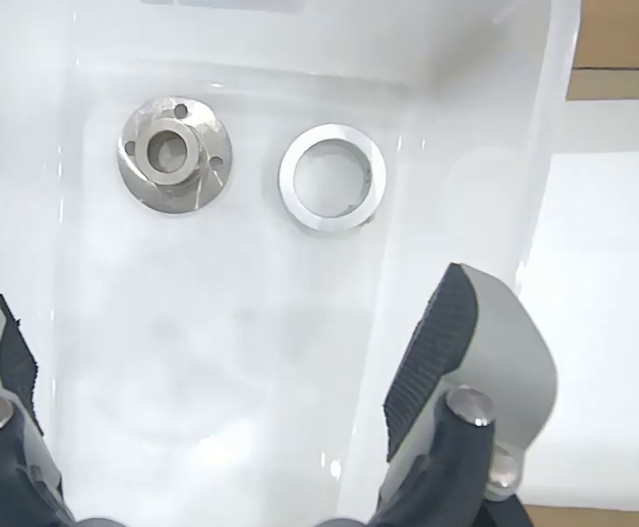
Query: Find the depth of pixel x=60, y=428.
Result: 22.4 cm
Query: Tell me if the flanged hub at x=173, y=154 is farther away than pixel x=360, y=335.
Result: No
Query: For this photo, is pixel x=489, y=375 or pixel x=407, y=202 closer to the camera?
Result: Pixel x=489, y=375
